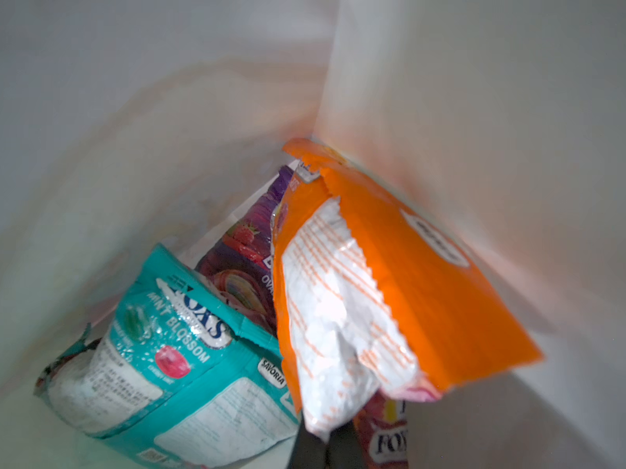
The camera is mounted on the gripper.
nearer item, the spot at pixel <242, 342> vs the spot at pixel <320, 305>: the spot at pixel <320, 305>
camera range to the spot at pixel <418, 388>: 6.2 centimeters
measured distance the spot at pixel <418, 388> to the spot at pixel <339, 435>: 2.4 centimeters
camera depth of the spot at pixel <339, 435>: 6.7 centimeters
